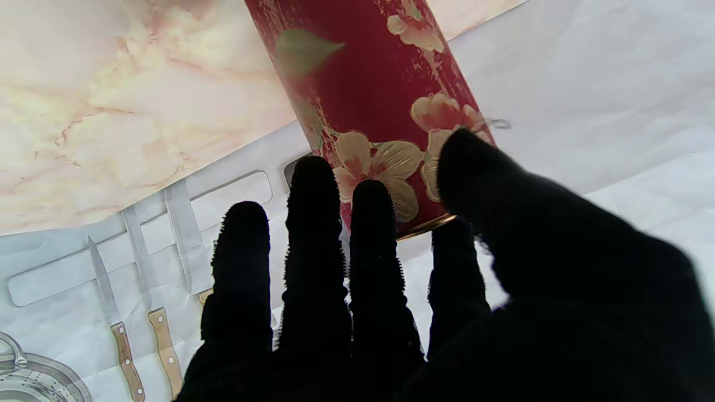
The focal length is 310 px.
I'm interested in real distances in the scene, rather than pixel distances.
**I'm wondering how far point column 212, row 204 is from point column 245, row 277. No need to be exact.**
Approx. 358 mm.

**Relative to the camera, is point column 212, row 204 nearer than point column 562, row 54?**
No.

**Work out how far point column 605, row 25 is from the camera's viewpoint. No need to be exact.**
Approx. 358 mm.

**What's the 3D distance point column 41, row 274 to point column 22, row 214? No need to be exact.**
Approx. 233 mm.

**Depth reading at point column 41, row 274? No need to be exact.**
Approx. 473 mm.

**how far point column 605, row 25 from point column 69, row 213
No need to be exact.**
Approx. 687 mm.

**If I'm looking through this camera, how far away is point column 245, row 277? No need to be exact.**
Approx. 98 mm.

